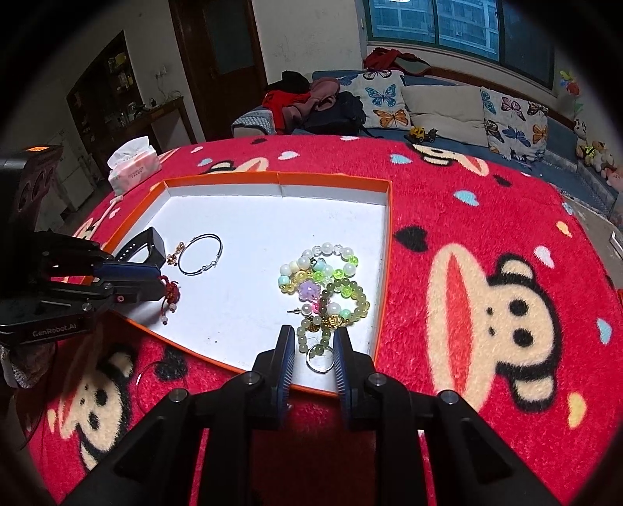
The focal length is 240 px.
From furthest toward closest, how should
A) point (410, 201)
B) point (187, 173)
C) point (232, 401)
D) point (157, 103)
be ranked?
point (157, 103) > point (187, 173) > point (410, 201) > point (232, 401)

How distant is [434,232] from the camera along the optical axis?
0.663ft

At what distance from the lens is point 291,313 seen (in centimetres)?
16.7

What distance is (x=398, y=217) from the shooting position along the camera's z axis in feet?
0.72

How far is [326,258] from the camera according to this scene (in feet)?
0.64

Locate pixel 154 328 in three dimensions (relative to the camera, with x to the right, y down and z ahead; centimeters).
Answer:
(-13.5, 5.1, 16.8)

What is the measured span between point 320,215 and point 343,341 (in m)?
0.15

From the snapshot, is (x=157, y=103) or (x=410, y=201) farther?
(x=157, y=103)

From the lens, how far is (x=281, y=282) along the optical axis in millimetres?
178

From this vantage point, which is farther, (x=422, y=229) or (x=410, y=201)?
(x=410, y=201)

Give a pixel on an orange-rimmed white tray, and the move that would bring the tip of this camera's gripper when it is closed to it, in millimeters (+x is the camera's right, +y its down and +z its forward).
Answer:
[335, 183], offset (22, -122, 99)

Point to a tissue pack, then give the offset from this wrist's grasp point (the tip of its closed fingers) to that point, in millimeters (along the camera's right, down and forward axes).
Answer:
[134,166], offset (-364, -247, 227)

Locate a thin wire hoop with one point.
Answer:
(146, 376)

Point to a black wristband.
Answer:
(140, 247)

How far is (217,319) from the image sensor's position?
0.555 feet

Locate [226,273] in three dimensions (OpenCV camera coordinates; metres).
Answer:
(-0.074, 0.004, 0.196)

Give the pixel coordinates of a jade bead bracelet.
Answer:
(351,308)

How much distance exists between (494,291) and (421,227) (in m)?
0.09

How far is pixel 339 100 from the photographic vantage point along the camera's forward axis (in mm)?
1189

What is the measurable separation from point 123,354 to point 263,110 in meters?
1.39

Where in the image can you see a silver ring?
[320, 357]

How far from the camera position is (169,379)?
0.14 m

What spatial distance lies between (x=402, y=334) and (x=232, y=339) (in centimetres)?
11.8
